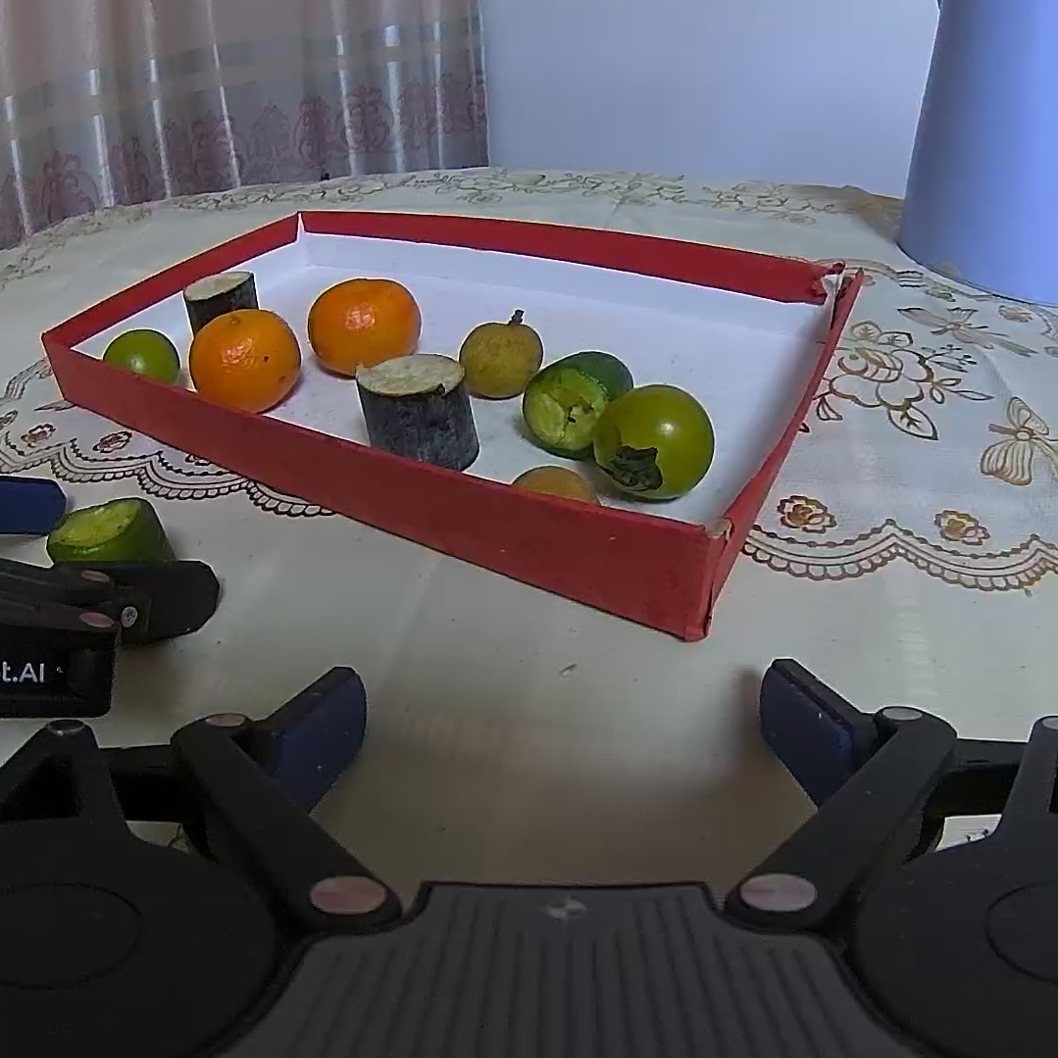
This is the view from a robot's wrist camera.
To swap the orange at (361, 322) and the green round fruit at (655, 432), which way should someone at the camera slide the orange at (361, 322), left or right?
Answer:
right
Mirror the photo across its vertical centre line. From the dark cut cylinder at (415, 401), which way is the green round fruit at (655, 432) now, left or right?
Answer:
left
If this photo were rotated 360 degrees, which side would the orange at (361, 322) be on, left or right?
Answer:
left
